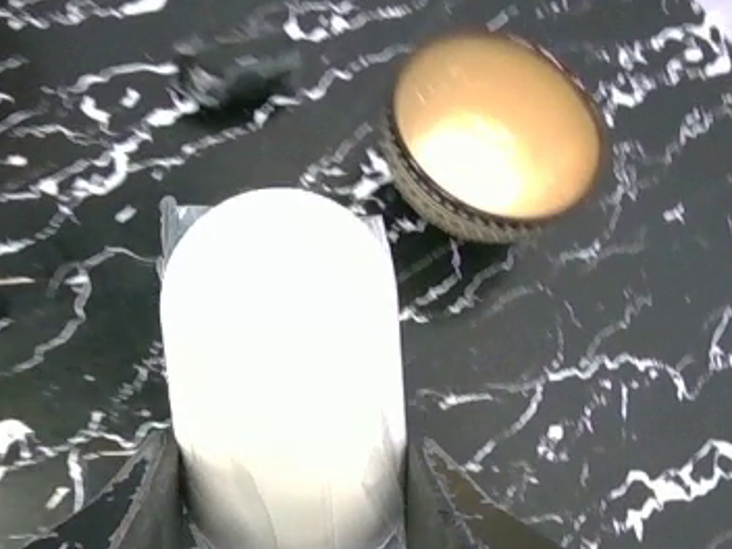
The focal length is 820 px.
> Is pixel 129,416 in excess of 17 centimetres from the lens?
yes
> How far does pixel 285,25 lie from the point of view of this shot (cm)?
47.4 centimetres
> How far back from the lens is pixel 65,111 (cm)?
41.3 centimetres
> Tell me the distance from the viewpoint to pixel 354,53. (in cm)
47.9 centimetres
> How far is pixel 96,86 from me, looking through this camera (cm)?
42.3 centimetres
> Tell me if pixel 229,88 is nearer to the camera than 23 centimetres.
no
